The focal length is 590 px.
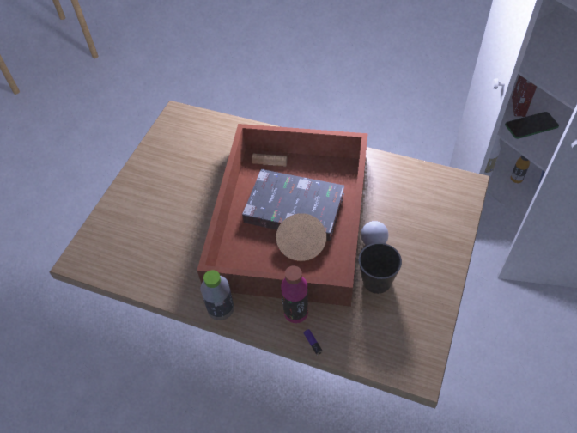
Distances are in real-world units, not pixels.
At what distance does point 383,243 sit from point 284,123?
1.332 meters

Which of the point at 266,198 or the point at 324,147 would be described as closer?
the point at 266,198

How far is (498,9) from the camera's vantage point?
160.7cm

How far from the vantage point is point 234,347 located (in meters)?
1.830

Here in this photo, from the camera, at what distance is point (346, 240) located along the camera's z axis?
1.255 metres

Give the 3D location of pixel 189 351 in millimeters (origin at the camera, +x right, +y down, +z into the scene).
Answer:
(-307, 418, 1827)

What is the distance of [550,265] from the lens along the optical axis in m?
1.827

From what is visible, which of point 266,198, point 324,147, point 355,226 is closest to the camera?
point 355,226

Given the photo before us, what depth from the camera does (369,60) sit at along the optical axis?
260.8cm

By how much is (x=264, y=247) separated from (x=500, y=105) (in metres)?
0.768

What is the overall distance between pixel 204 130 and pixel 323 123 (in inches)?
39.19

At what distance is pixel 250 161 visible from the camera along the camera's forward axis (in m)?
1.399

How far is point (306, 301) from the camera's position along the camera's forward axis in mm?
1103

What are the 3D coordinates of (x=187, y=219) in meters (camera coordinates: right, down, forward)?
(-0.224, 0.007, 1.309)

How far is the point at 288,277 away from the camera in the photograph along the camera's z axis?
1040mm

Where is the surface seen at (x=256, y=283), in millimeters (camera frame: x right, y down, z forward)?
(-62, 129, 1147)

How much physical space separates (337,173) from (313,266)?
25.8cm

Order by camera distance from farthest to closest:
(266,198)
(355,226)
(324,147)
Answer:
(324,147), (266,198), (355,226)

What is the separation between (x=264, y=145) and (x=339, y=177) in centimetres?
19.5

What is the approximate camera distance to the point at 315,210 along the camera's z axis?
4.163ft

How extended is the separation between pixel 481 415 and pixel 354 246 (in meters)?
0.832

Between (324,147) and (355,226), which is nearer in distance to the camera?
(355,226)
